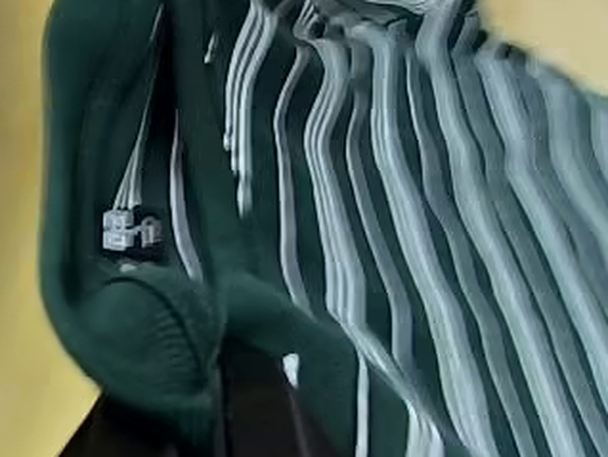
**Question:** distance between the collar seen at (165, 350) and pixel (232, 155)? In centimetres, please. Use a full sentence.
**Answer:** distance from the collar seen at (165, 350) to pixel (232, 155) is roughly 11.6 centimetres

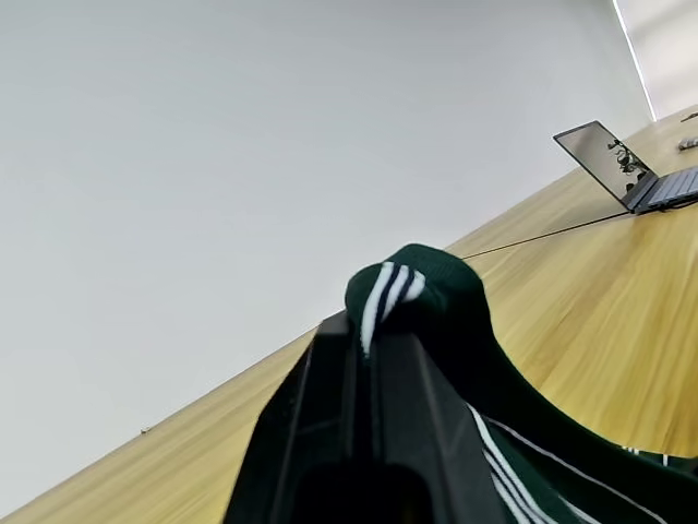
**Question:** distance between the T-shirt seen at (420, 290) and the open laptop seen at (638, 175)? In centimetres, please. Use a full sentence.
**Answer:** distance from the T-shirt seen at (420, 290) to the open laptop seen at (638, 175) is roughly 80.0 centimetres

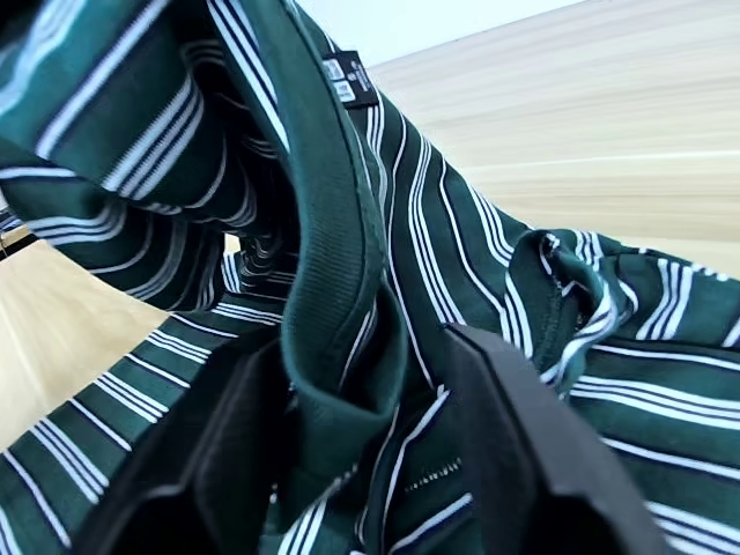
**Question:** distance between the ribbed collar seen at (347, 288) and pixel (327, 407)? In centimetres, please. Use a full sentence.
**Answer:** distance from the ribbed collar seen at (347, 288) to pixel (327, 407) is roughly 2.6 centimetres

